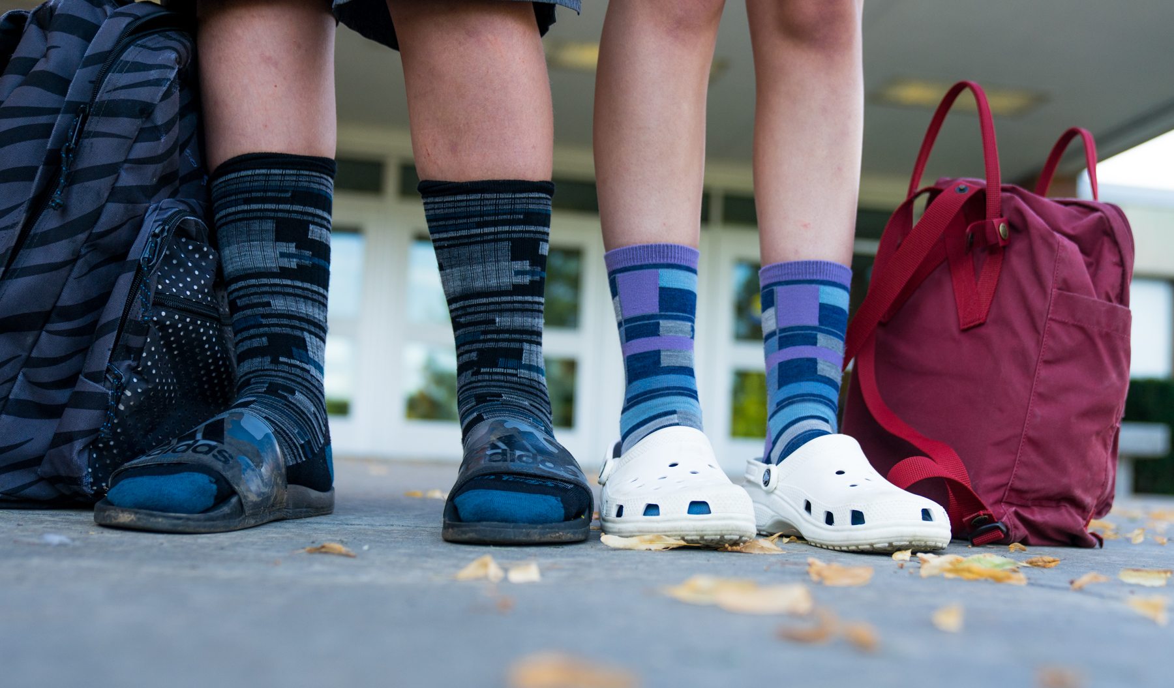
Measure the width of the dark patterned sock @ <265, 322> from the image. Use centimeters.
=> 8.6
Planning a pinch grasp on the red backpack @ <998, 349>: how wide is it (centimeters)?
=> 27.2
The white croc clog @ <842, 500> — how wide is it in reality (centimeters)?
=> 9.1
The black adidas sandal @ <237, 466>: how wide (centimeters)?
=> 8.8
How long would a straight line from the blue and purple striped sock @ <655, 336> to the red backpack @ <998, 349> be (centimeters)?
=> 34.7
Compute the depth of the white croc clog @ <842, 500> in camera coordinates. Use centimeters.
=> 98.6
